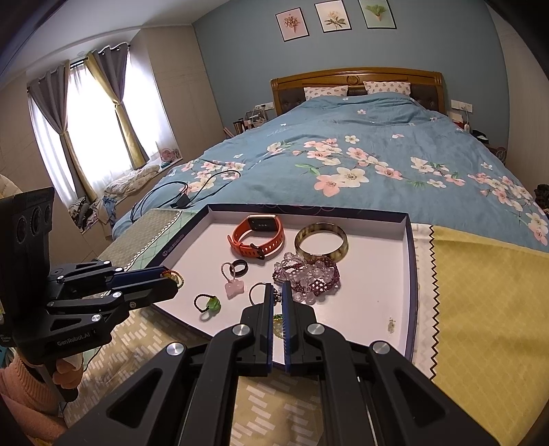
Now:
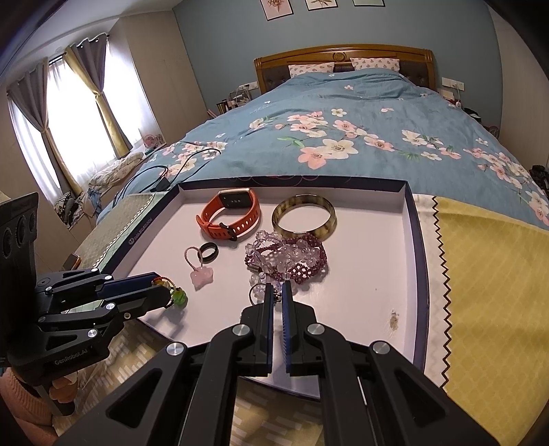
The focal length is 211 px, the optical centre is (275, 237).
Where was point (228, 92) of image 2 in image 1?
[244, 111]
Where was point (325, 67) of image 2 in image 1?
[339, 90]
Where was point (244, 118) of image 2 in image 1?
[261, 141]
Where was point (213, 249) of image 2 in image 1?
[243, 266]
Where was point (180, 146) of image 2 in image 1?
[198, 163]
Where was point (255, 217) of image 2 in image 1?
[280, 240]
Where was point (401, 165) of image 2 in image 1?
[407, 194]
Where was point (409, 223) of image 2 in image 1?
[407, 249]
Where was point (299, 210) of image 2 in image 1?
[317, 235]
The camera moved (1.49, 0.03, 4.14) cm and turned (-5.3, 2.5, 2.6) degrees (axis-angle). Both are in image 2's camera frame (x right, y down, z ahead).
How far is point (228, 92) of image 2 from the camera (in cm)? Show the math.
Same point in image 1: (244, 111)
Lens distortion: too large to triangulate
Depth ≈ 215.8 cm
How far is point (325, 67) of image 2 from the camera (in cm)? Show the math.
Same point in image 1: (339, 90)
Lens distortion: too large to triangulate
Depth ≈ 140.4 cm
